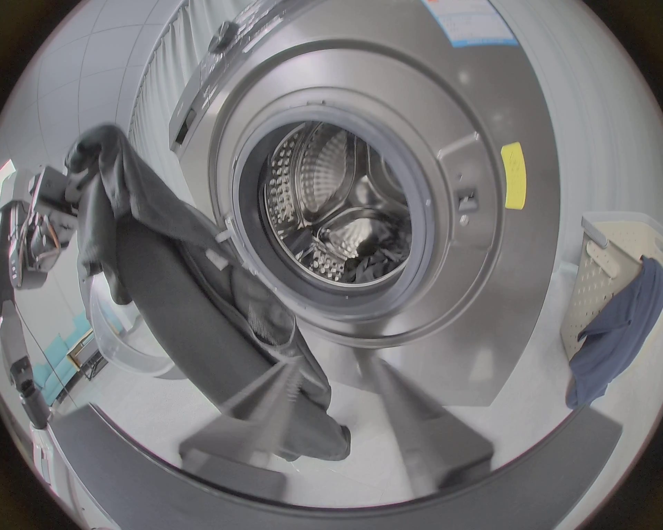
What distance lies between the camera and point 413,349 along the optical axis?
0.268m

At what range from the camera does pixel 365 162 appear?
409mm

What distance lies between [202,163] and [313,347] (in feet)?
1.558

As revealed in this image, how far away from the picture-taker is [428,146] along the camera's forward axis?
0.435 ft

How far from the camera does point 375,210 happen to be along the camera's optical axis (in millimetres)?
467

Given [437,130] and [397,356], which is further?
[397,356]

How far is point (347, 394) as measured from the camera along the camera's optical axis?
43.5 centimetres

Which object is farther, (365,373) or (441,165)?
(365,373)

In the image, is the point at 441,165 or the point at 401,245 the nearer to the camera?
the point at 441,165

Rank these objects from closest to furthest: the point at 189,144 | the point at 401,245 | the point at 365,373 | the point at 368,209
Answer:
the point at 189,144 → the point at 365,373 → the point at 368,209 → the point at 401,245

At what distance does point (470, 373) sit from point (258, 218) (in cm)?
49.4

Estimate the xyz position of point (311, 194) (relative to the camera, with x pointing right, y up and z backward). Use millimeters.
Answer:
(-66, 227, -550)

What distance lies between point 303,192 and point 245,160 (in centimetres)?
34.2

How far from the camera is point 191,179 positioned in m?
0.313

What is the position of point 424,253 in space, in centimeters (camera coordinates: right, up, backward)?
(10.0, 1.2, -18.1)

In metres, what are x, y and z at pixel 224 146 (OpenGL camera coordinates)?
(-0.180, 0.198, -0.238)

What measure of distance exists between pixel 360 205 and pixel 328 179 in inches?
4.84

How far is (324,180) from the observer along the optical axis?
506 millimetres

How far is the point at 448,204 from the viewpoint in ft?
0.488

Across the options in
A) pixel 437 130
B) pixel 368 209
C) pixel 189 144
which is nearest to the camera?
pixel 437 130

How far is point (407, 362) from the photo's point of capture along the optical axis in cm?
29.3

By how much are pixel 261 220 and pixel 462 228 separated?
0.346 meters

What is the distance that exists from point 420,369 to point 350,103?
1.351 ft
